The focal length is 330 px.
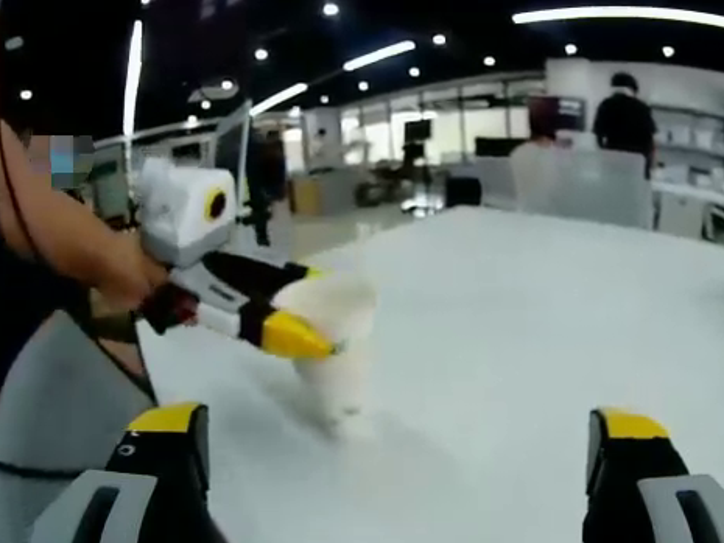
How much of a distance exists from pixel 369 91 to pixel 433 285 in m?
5.60

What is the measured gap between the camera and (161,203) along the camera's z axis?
0.672 ft

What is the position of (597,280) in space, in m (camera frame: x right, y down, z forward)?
(0.433, 0.019, 0.498)

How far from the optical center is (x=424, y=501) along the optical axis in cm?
20.0

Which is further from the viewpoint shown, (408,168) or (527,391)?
(408,168)

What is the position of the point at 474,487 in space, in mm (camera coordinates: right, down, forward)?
(82, 168, 202)

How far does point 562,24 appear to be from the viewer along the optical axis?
2.78 metres

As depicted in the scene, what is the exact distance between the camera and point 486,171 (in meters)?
2.43

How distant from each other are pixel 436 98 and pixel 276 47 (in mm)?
2835

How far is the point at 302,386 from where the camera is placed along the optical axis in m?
0.35

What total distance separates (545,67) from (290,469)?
222.72 inches

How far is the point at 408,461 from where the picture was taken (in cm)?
24.1

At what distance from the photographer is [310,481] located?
0.23 m

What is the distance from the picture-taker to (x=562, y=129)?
7.883 feet

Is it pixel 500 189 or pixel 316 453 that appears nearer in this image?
pixel 316 453

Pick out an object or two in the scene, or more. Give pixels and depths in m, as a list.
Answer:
- cup [343,383]: 0.246 m
- white table [534,355]: 0.344 m

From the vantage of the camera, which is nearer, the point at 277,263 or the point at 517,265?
the point at 277,263

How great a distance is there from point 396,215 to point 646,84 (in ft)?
14.49
